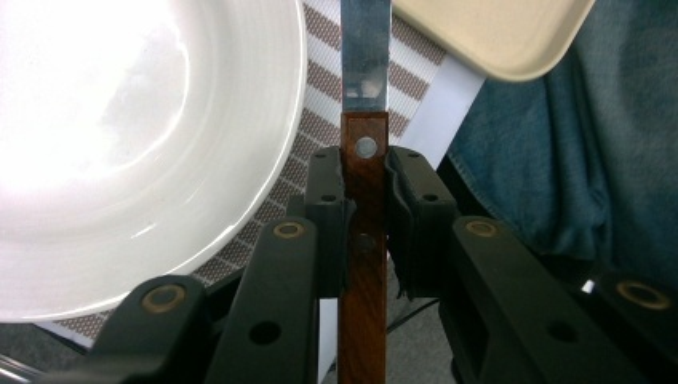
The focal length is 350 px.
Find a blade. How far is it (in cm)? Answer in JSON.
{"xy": [370, 82], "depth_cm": 10.0}
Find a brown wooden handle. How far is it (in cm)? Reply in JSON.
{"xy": [360, 359], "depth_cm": 10.7}
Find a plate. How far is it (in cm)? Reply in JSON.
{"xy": [151, 90], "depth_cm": 16.0}
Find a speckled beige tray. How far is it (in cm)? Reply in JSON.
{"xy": [509, 36], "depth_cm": 19.1}
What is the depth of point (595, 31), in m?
0.25
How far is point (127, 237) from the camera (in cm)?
14.6
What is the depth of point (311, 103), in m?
0.18
